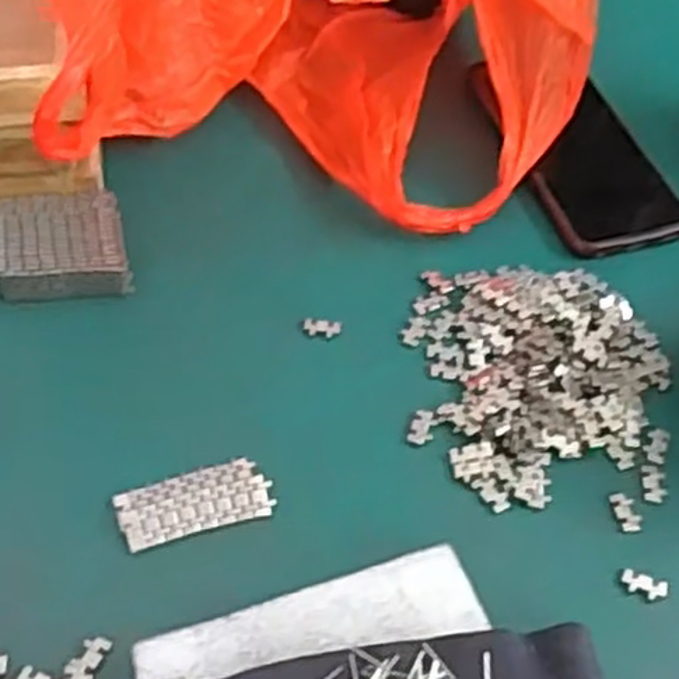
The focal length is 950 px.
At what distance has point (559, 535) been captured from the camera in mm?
425

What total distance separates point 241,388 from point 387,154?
0.158 meters

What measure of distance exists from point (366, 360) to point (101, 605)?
171 mm

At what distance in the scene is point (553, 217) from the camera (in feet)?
1.740

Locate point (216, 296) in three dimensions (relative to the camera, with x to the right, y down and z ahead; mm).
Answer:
(-63, -22, 488)

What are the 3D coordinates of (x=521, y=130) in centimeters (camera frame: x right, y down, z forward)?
(10.3, -11.8, 53.8)

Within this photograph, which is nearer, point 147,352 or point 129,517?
point 129,517

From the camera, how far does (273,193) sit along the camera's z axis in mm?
531

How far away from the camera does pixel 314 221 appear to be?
20.50 inches

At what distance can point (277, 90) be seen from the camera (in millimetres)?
577

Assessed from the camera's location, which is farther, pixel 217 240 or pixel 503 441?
pixel 217 240

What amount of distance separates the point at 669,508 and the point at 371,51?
0.330 m

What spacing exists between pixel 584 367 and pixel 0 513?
0.921 ft

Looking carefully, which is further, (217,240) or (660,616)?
(217,240)

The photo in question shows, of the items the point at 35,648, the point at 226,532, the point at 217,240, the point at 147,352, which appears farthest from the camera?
the point at 217,240

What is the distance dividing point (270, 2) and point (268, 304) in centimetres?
18.0

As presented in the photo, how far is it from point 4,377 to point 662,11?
0.831 metres

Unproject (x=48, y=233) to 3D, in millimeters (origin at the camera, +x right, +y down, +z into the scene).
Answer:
(-147, -54, 478)

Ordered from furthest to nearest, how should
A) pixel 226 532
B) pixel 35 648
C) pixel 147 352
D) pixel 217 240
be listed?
pixel 217 240 → pixel 147 352 → pixel 226 532 → pixel 35 648

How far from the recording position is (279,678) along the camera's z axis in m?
0.360

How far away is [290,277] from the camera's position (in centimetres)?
49.9

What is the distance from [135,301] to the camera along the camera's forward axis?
1.573ft

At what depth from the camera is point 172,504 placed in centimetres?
41.2
